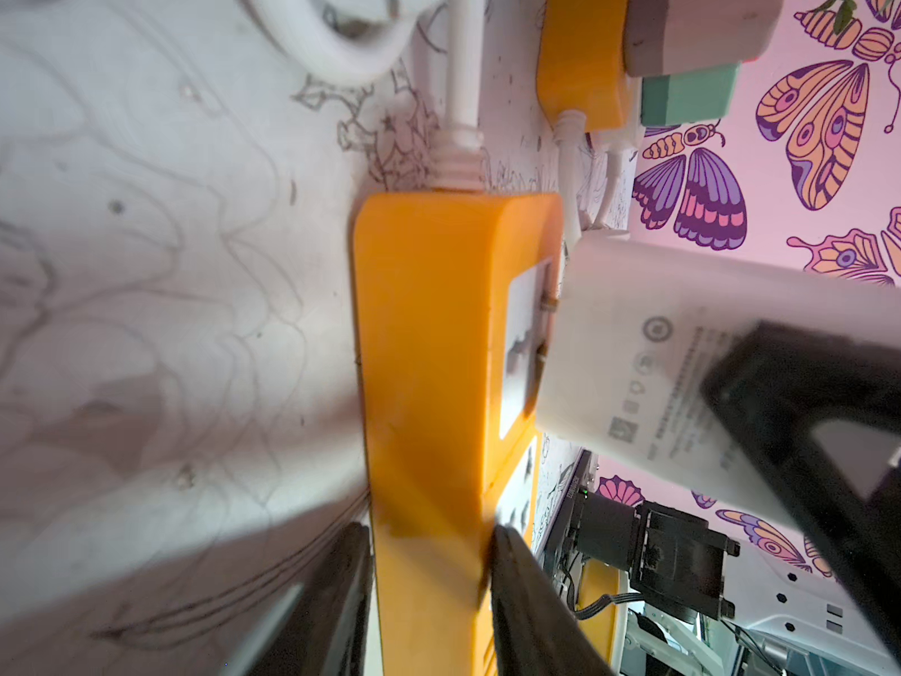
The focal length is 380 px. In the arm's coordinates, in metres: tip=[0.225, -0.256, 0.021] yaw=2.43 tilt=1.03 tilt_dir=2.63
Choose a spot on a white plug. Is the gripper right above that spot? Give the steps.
White plug: pixel (669, 363)
Spot straight below the gripper: (432, 545)
Error right in the picture ≈ 0.018 m
Error up in the picture ≈ 0.048 m
Picture right, in the arm's axes = (cos(yaw), sin(yaw)) = (cos(2.43), sin(2.43)) = (-0.757, 0.653)
Picture up, in the arm's axes = (-sin(yaw), cos(yaw)) = (-0.653, -0.757)
Move = error right × picture right + error up × picture up = 0.018 × (-0.757, 0.653) + 0.048 × (-0.653, -0.757) = (-0.045, -0.025) m
Target = tip + move = (0.225, -0.256) + (-0.045, -0.025) = (0.180, -0.281) m
Distance to move = √((-0.045)² + (-0.025)²) = 0.051 m
Lined up (within 0.02 m)? 0.051 ≥ 0.02, so no
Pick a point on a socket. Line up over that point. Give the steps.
Socket: pixel (423, 350)
Spot straight below the gripper: (432, 545)
Error right in the picture ≈ -0.009 m
Error up in the picture ≈ 0.052 m
Picture right, in the arm's axes = (cos(yaw), sin(yaw)) = (cos(2.43), sin(2.43)) = (-0.757, 0.653)
Picture up, in the arm's axes = (-sin(yaw), cos(yaw)) = (-0.653, -0.757)
Move = error right × picture right + error up × picture up = -0.009 × (-0.757, 0.653) + 0.052 × (-0.653, -0.757) = (-0.027, -0.045) m
Target = tip + move = (0.225, -0.256) + (-0.027, -0.045) = (0.198, -0.301) m
Distance to move = √((-0.027)² + (-0.045)²) = 0.052 m
Lined up to begin with (within 0.02 m)? 0.052 ≥ 0.02, so no
